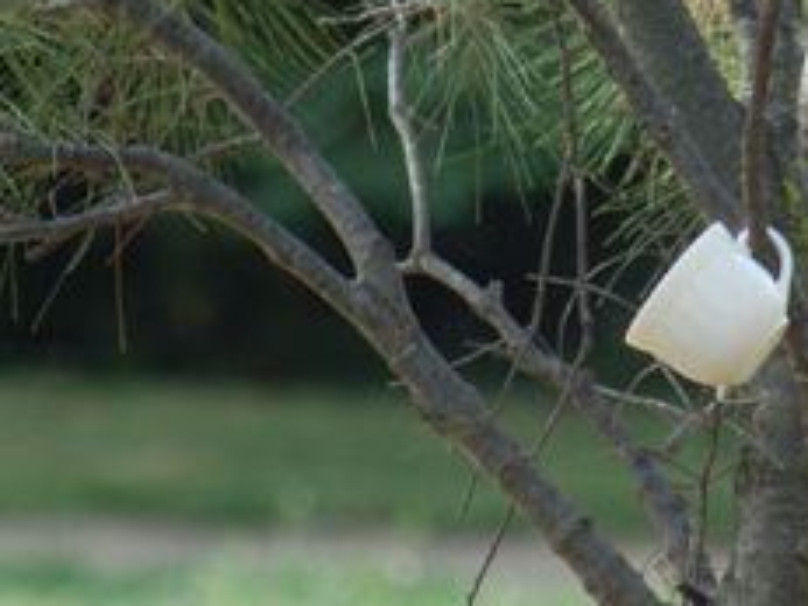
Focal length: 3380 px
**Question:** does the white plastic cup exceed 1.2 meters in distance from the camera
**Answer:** yes

